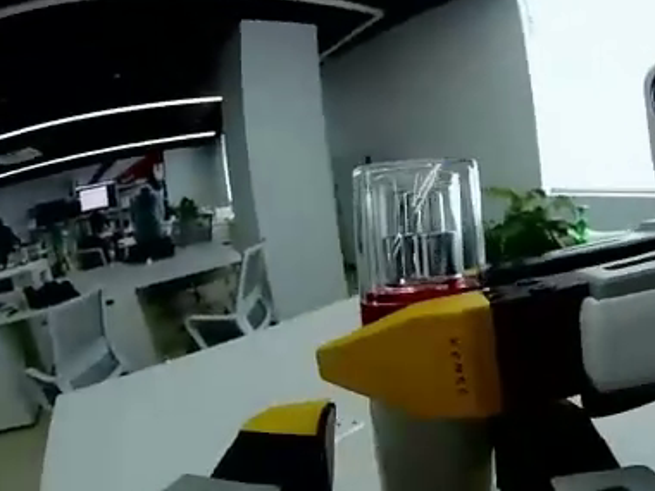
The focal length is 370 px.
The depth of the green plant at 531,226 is 2.8 ft.
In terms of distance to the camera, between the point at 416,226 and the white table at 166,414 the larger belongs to the white table at 166,414.
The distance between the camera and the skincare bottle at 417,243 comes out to 0.3 ft.
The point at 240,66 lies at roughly 9.0 ft from the camera.
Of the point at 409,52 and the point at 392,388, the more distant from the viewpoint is the point at 409,52.
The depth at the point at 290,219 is 10.1 ft.
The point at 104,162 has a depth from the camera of 15.0 ft.
